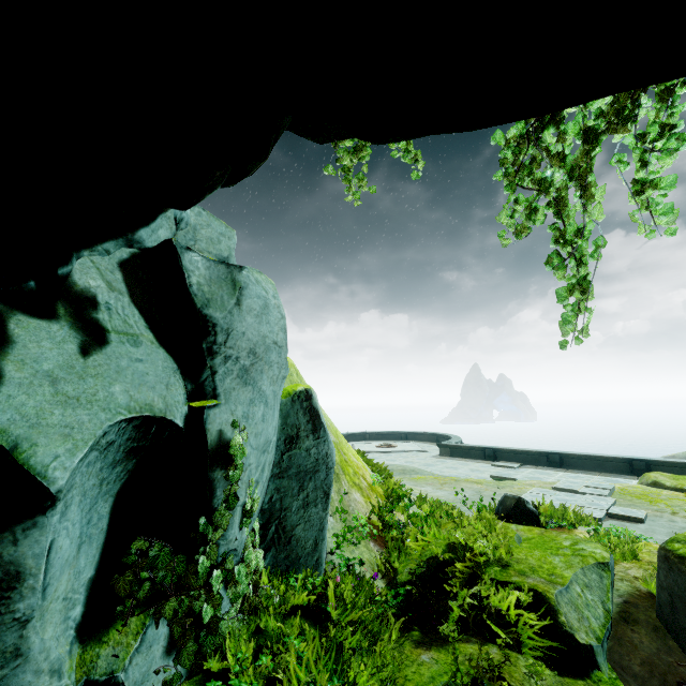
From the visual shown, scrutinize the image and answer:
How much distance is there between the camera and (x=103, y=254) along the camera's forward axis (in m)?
3.46

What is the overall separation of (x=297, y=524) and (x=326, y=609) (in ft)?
3.50

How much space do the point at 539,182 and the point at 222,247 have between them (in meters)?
4.37

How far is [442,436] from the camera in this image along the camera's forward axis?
101 feet

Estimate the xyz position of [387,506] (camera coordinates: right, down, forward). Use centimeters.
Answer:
(97, 358, 752)

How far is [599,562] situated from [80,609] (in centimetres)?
593

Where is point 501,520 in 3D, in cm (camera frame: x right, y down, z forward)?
(299, 336, 649)

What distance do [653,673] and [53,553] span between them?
5.80 meters

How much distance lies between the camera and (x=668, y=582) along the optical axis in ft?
12.5

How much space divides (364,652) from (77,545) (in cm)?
280

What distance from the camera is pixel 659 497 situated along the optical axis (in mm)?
11344

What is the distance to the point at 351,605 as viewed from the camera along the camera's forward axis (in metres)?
3.79

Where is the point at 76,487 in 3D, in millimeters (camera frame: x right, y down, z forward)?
(-2031, 1099, 2615)

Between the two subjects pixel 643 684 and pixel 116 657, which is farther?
pixel 643 684

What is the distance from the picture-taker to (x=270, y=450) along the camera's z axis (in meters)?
4.66

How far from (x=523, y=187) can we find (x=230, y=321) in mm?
3849

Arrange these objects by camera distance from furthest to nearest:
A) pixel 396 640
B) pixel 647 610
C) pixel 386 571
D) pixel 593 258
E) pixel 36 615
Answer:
pixel 386 571 > pixel 647 610 > pixel 396 640 > pixel 593 258 > pixel 36 615

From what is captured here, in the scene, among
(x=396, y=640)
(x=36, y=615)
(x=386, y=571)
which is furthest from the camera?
(x=386, y=571)

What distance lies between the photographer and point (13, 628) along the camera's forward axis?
222 centimetres

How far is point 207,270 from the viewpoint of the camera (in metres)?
4.14

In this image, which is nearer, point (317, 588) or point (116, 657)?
point (116, 657)

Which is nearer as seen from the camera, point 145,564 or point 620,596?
point 145,564

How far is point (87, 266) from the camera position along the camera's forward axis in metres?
3.27
